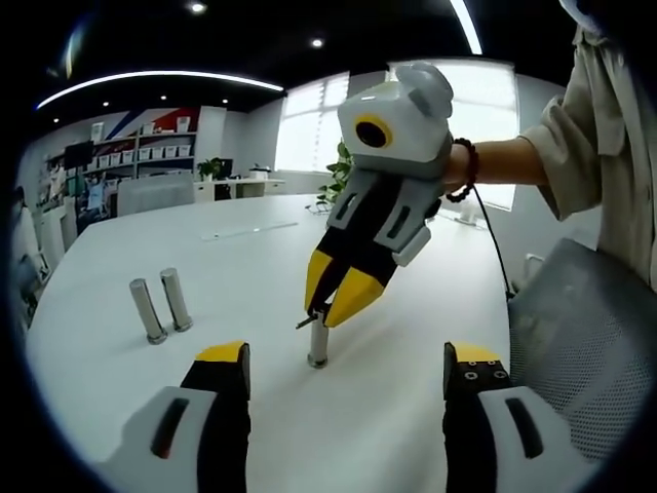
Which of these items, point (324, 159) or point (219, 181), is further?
point (324, 159)

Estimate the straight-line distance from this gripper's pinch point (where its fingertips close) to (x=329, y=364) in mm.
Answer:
77

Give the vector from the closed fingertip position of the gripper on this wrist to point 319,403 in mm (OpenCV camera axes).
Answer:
(-22, 58, 20)

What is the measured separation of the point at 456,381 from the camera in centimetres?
6.9

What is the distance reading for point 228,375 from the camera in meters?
0.069

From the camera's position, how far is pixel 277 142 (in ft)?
12.669

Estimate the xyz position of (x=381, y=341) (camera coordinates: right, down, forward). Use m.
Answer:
(0.040, 0.096, 0.213)

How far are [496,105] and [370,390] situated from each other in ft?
9.145

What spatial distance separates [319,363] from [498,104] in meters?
2.803

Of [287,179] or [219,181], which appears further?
[287,179]

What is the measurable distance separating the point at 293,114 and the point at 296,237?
404.9 cm

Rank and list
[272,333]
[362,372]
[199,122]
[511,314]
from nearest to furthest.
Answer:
[362,372] < [272,333] < [511,314] < [199,122]

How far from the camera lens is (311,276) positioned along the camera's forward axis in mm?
161

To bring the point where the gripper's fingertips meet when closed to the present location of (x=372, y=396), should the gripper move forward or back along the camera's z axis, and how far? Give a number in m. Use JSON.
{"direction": "forward", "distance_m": 0.030}

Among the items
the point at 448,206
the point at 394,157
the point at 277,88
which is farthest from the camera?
the point at 277,88

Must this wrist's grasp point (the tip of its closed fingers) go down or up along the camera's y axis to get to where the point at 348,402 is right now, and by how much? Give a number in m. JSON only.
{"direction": "down", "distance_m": 0.059}

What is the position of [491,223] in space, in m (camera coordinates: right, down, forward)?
(1.585, -0.290, 1.932)

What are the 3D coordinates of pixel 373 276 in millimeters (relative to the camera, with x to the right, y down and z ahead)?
(19, 17, 141)

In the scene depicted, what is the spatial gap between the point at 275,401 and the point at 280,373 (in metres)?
0.029

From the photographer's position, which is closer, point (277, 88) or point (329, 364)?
point (329, 364)

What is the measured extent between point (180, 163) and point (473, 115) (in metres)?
5.441

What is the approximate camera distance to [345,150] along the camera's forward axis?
90.0 centimetres

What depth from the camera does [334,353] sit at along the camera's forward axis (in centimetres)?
19.0

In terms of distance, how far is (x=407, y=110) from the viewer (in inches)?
4.19

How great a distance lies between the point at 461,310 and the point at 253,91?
566.8 cm

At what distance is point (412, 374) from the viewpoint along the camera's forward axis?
17.0cm

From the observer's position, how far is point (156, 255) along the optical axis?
31.2cm
